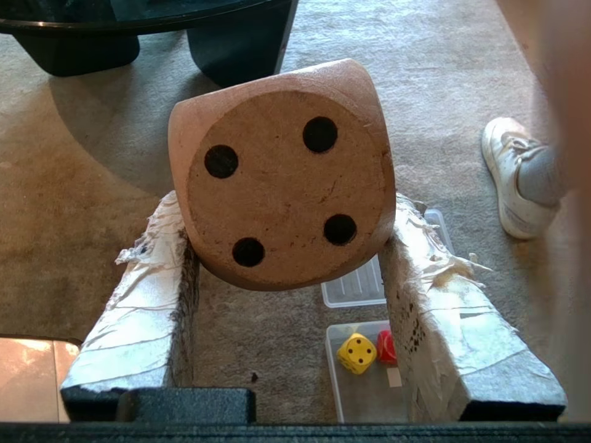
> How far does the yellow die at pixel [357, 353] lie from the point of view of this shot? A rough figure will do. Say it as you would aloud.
Sixty-seven centimetres
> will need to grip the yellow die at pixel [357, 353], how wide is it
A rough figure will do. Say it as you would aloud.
Five centimetres
